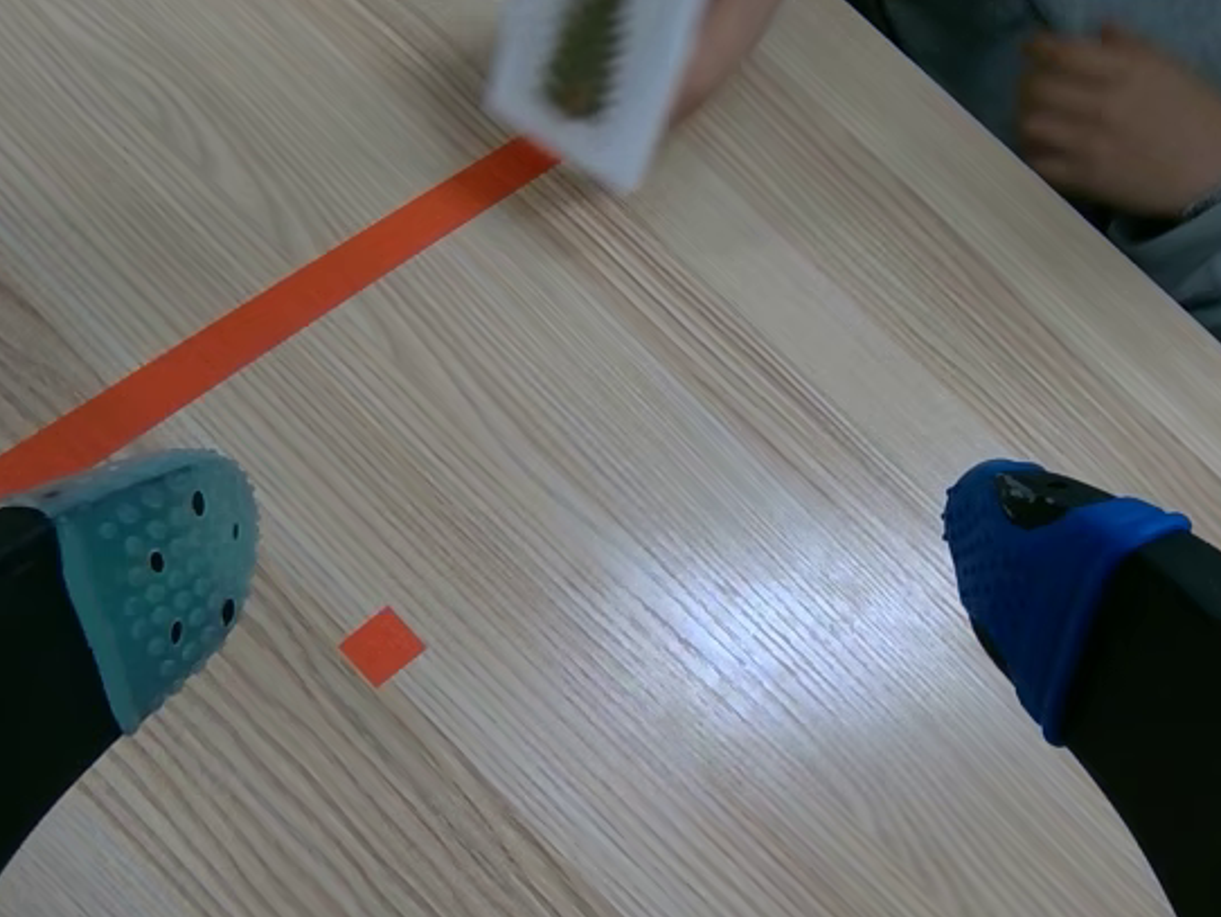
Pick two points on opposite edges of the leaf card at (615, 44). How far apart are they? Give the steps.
True span ≈ 6.8 cm
Edges: (503, 11), (682, 64)
Span in the image = sqrt((682 - 503)^2 + (64 - 11)^2) = 187 px
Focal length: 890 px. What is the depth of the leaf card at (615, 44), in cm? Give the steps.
Distance from the camera = focal length * true span / span in the image = 890 * 6.8 / 187 = 32.4 cm
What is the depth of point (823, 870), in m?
0.301
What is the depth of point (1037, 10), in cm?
47.9
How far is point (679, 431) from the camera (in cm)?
35.1
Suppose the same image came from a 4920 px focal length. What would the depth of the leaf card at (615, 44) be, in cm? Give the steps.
Distance from the camera = focal length * true span / span in the image = 4920 * 6.8 / 187 = 178.9 cm
